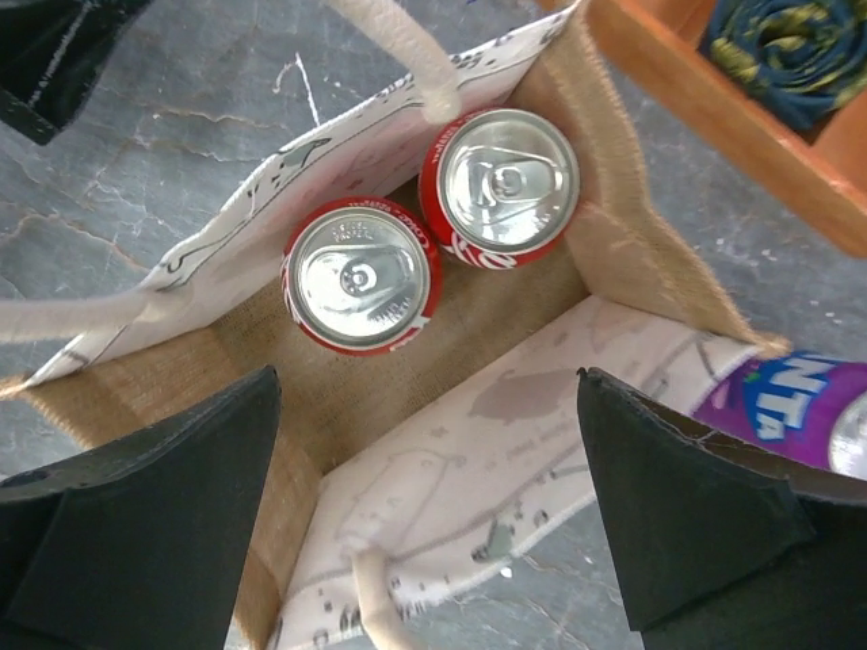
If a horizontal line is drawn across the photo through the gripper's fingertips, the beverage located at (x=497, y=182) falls above it.
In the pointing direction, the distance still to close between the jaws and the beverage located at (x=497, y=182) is 8.6 cm.
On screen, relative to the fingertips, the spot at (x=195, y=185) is higher.
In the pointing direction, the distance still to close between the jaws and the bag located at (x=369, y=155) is 10.5 cm.
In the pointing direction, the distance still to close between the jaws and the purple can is 4.0 cm.
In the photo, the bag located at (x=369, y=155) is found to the left of the gripper.
